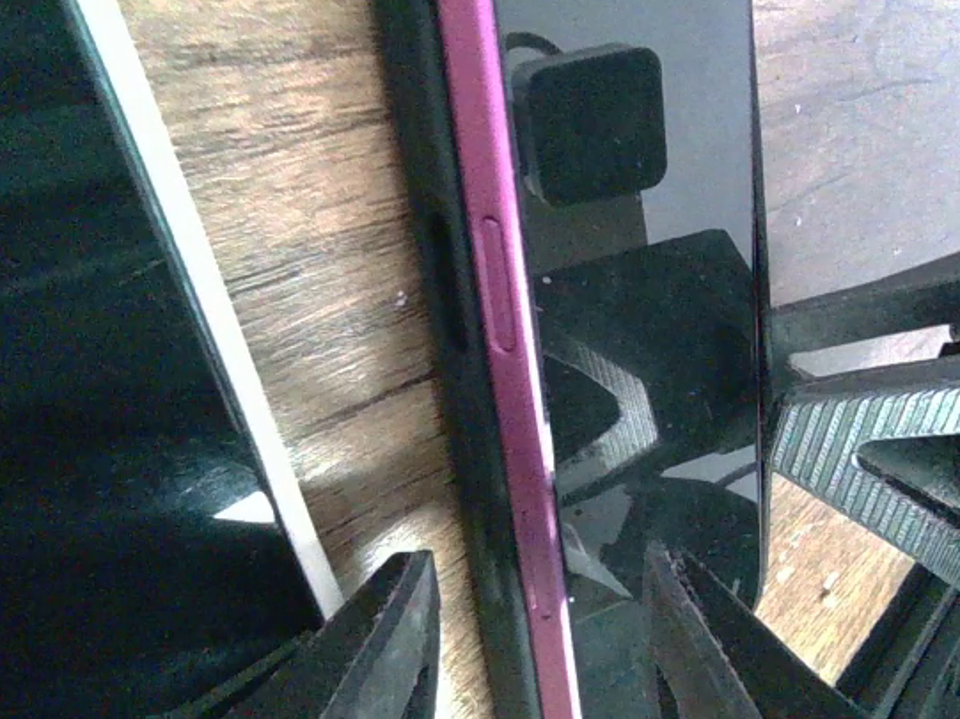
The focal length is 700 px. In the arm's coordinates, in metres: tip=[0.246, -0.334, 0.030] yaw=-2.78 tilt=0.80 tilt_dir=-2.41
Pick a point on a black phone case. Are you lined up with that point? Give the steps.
Black phone case: pixel (409, 34)
Spot straight below the gripper: (487, 563)
Error right in the picture ≈ -0.009 m
Error up in the picture ≈ 0.073 m
Picture right, in the arm's axes = (cos(yaw), sin(yaw)) = (cos(-2.78), sin(-2.78)) = (-0.935, -0.354)
Picture up, in the arm's axes = (-sin(yaw), cos(yaw)) = (0.354, -0.935)
Move = error right · picture right + error up · picture up = -0.009 · (-0.935, -0.354) + 0.073 · (0.354, -0.935) = (0.034, -0.065) m
New position = tip + move = (0.246, -0.334) + (0.034, -0.065) = (0.280, -0.399) m
Distance to move = √(0.034² + (-0.065)²) = 0.073 m
Lined up (within 0.02 m)? 0.073 ≥ 0.02, so no
